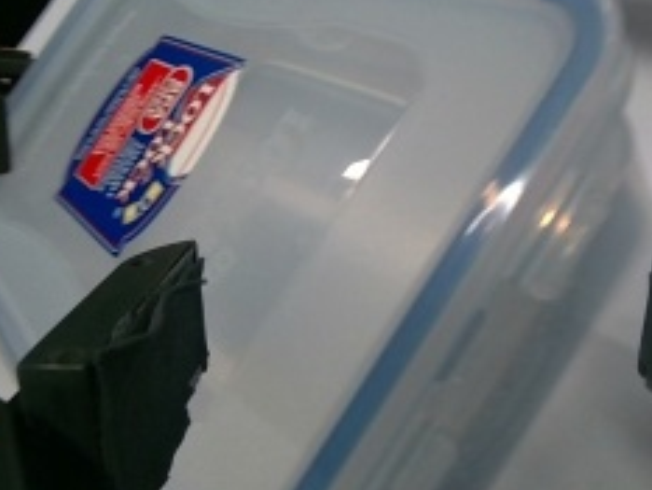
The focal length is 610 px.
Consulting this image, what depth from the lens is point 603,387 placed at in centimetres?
12.7

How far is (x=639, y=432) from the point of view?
0.393 feet

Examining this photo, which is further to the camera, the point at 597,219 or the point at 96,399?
the point at 597,219

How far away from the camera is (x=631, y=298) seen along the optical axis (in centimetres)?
13.0

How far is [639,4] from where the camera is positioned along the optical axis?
0.16m

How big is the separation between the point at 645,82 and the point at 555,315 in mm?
64

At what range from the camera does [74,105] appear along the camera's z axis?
194 mm

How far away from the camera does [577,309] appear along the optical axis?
136mm

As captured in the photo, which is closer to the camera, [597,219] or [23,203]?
[597,219]

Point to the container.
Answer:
(339, 191)

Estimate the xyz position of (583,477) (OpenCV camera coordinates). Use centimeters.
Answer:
(5.4, 4.9, 12.3)

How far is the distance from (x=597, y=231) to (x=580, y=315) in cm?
2.1

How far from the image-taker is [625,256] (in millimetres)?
134

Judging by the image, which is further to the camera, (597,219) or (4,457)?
(597,219)

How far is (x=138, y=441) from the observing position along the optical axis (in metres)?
0.07

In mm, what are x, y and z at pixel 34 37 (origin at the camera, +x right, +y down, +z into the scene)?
(-205, -147, 445)

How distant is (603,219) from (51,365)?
0.12 m
